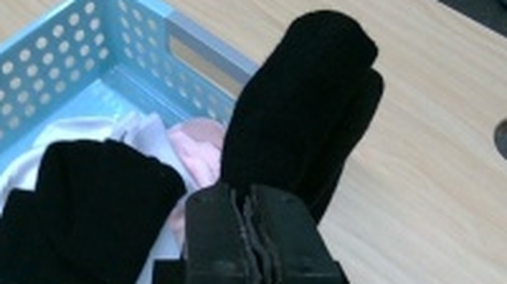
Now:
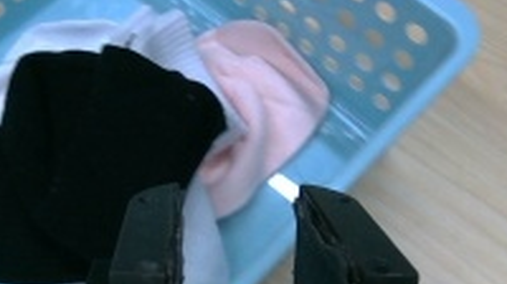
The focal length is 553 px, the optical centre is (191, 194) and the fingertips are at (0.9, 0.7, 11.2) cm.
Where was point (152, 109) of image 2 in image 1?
[138, 181]
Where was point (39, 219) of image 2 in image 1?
[65, 251]
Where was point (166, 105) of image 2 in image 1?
[147, 178]
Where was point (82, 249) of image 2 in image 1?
[96, 272]
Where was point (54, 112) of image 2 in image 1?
[72, 182]
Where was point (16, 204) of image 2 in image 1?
[47, 243]
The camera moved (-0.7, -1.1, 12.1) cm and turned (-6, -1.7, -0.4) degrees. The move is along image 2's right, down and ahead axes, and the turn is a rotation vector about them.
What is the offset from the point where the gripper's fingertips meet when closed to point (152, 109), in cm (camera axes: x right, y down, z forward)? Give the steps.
In image 1: (138, 181)
Lens distortion: small
Corrected for the turn = (138, 181) rotated by (6, 1.7, 0.4) degrees = (154, 122)
Parallax in y = 122 - 109 = 13 px
Pixels from centre = 122 - 194 = -72 px
Depth = (focal length * move down - pixels from centre * move ahead) / parallax = (553 * (-1.1) - (-72) * 12.1) / 13 = (-608.3 - (-871.2)) / 13 = 262.9 / 13 = 20.2 cm
Right of the camera = (x - centre x) * depth / focal length = (152 - 191) * 20.2 / 553 = -1.4 cm
Down from the camera = (y - centre y) * depth / focal length = (109 - 194) * 20.2 / 553 = -3.1 cm
Offset = (right, down, depth) - fingertips = (-1.4, -3.1, 20.2) - (0.9, 0.7, 11.2) = (-2.3, -3.8, 9.0) cm
Is that point where the fingertips would close? no
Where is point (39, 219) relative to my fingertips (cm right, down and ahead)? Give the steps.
In image 1: (65, 251)
Lens distortion: small
Corrected for the turn = (65, 251) rotated by (6, 1.7, 0.4) degrees = (83, 192)
Parallax in x = 83 - 39 = 44 px
Pixels from centre = 83 - 191 = -108 px
Depth = (focal length * move right - pixels from centre * move ahead) / parallax = (553 * (-0.7) - (-108) * 12.1) / 44 = (-387.1 - (-1306.8)) / 44 = 919.7 / 44 = 20.9 cm
Right of the camera = (x - centre x) * depth / focal length = (39 - 191) * 20.9 / 553 = -5.7 cm
Down from the camera = (y - centre y) * depth / focal length = (219 - 194) * 20.9 / 553 = 0.9 cm
Offset = (right, down, depth) - fingertips = (-5.7, 0.9, 20.9) - (0.9, 0.7, 11.2) = (-6.6, 0.2, 9.7) cm
Is that point where the fingertips would close? no
